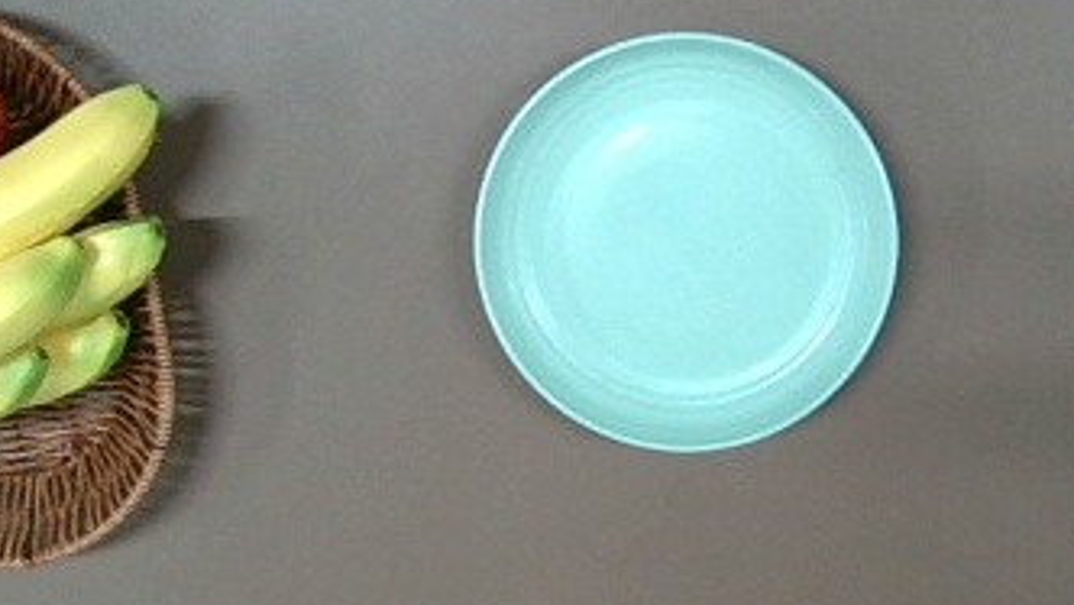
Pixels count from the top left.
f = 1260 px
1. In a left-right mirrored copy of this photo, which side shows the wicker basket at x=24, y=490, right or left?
right
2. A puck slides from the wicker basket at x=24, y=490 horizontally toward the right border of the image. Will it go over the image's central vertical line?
yes
